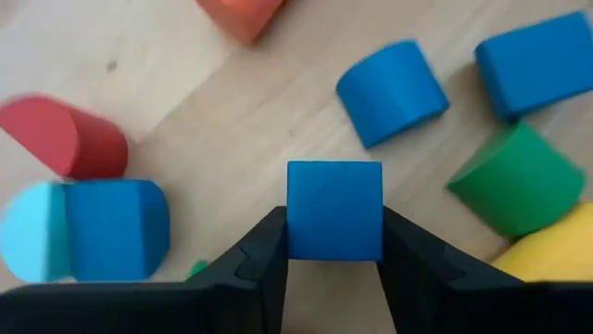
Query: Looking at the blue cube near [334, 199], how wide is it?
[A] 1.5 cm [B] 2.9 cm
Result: [B] 2.9 cm
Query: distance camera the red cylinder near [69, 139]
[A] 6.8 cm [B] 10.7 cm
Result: [B] 10.7 cm
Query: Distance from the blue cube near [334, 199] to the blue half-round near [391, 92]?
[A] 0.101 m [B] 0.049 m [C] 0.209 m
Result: [B] 0.049 m
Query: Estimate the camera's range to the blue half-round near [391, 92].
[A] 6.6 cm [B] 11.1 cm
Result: [B] 11.1 cm
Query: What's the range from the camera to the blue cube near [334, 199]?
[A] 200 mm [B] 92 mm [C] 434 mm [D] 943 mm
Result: [B] 92 mm
